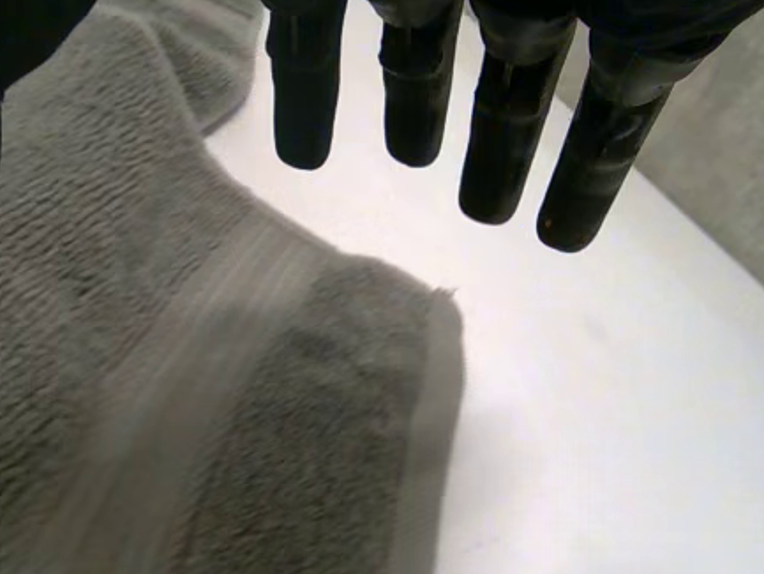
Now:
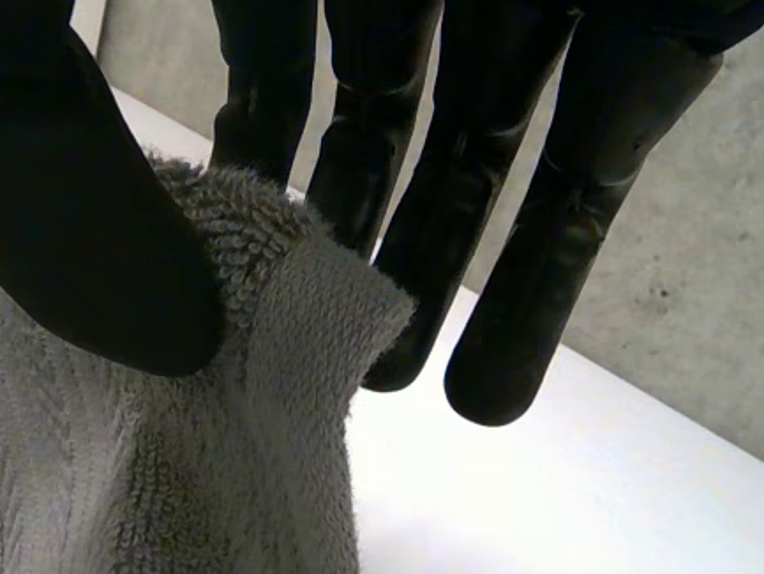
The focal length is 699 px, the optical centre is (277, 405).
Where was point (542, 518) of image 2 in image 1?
[724, 432]
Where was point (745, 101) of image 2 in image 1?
out of view
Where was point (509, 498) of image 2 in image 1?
[697, 406]
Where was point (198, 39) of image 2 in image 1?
out of view
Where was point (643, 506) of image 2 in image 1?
out of view
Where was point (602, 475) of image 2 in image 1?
out of view
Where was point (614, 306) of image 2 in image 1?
out of view
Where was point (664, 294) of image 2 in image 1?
out of view
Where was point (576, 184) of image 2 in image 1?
on the gripper
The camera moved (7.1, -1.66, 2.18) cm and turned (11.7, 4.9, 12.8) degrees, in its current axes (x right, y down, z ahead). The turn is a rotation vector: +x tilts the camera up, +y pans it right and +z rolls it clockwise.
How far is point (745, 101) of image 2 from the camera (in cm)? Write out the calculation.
Match in image 1: out of view, so can't triangulate
Depth: about 50.0 cm
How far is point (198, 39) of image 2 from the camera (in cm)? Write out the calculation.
Match in image 1: out of view, so can't triangulate
Depth: about 83.9 cm
